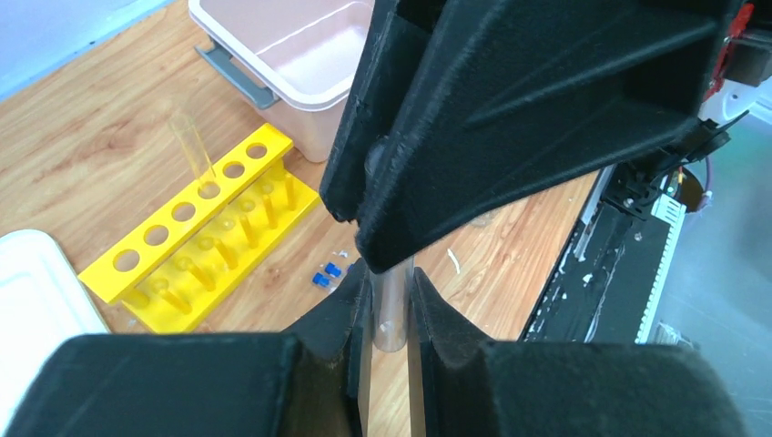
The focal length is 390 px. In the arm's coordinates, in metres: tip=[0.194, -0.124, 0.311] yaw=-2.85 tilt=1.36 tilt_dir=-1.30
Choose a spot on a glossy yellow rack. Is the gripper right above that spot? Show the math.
Glossy yellow rack: pixel (167, 284)
Spot straight below the gripper: (391, 271)
Offset right in the picture ≈ -0.213 m
Offset up in the picture ≈ 0.080 m (as if seen from straight overhead; perspective puts the point's pixel below the landing spot)
Picture right, in the arm's axes = (cos(yaw), sin(yaw)) = (cos(-2.85), sin(-2.85)) = (-0.958, -0.287)
Picture up, in the arm's axes = (-sin(yaw), cos(yaw)) = (0.287, -0.958)
Move = offset right × picture right + offset up × picture up = -0.213 × (-0.958, -0.287) + 0.080 × (0.287, -0.958) = (0.227, -0.016) m
Goal = tip + move = (0.194, -0.124) + (0.227, -0.016) = (0.421, -0.140) m
Distance to move = √(0.227² + (-0.016)²) = 0.228 m
Lined up (within 0.02 m)? 0.228 ≥ 0.02, so no
